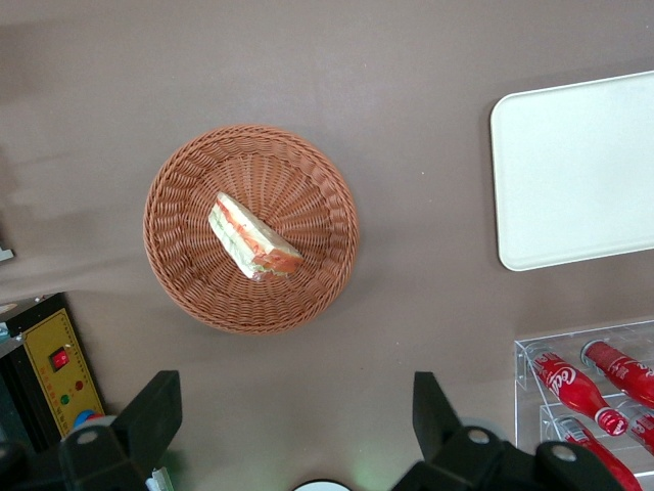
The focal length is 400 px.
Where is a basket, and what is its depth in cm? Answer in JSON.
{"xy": [306, 194], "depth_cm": 57.6}
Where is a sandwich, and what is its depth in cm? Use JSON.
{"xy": [253, 238], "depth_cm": 49.1}
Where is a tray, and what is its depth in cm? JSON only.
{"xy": [577, 170], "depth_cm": 59.5}
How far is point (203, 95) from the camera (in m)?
0.552
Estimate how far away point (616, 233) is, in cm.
62.1
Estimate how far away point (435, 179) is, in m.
0.592
